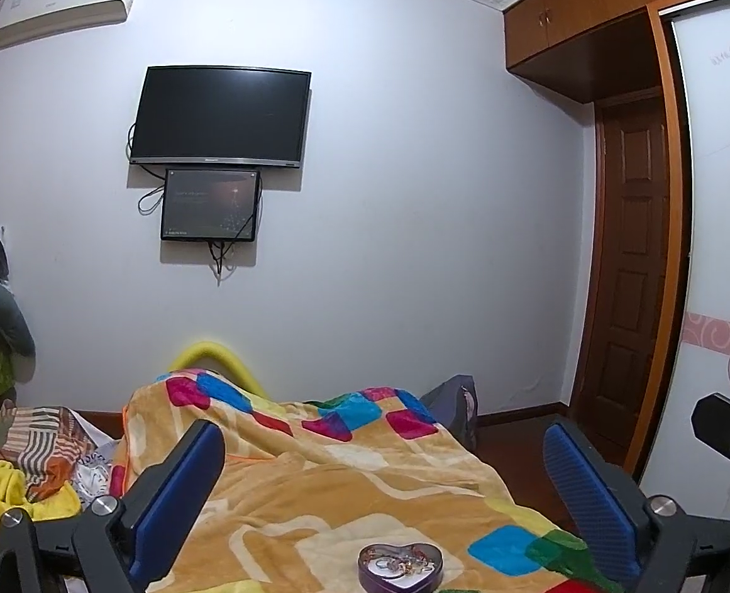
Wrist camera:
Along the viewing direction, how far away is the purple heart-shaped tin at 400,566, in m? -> 0.378 m
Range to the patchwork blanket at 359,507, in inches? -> 19.8 in
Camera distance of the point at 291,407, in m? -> 1.032 m
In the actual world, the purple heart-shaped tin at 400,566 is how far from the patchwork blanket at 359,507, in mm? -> 136 mm
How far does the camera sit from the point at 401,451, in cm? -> 85.8 cm
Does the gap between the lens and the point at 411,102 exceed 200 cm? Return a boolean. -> false
